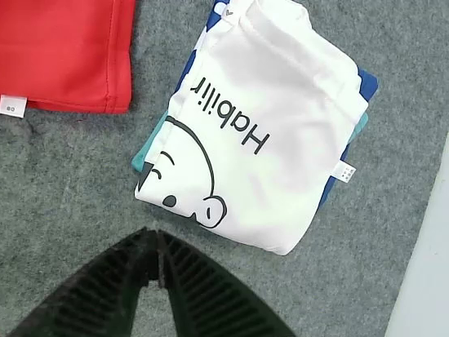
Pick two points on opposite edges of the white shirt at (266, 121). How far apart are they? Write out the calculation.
Real size ~ 15.9 cm
Opposite edges: (210, 229), (314, 29)
Size in the image = sqrt((314 - 210)**2 + (229 - 29)**2) = 225 px
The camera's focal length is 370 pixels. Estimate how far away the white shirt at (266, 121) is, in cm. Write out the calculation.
Distance = focal length * real size / size in the image = 370 * 15.9 / 225 = 26.1 cm
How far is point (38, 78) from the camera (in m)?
0.24
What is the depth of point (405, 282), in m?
0.46
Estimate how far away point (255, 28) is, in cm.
23.5
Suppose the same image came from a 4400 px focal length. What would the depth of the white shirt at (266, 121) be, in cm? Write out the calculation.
Distance = focal length * real size / size in the image = 4400 * 15.9 / 225 = 310.9 cm
